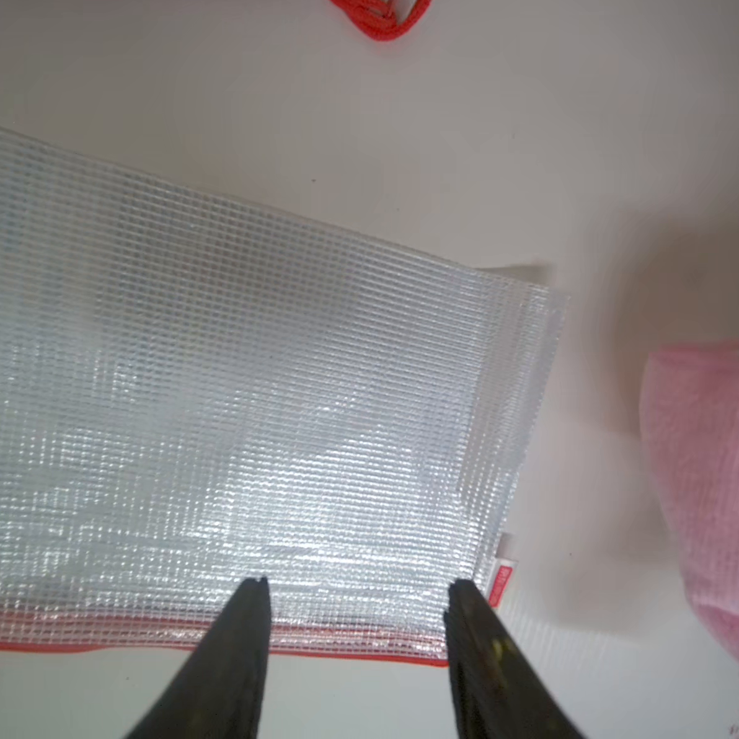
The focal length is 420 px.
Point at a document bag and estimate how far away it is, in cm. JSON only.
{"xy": [185, 414], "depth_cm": 16.5}
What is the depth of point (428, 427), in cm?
18.6
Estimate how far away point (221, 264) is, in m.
0.158
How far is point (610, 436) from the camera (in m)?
0.204
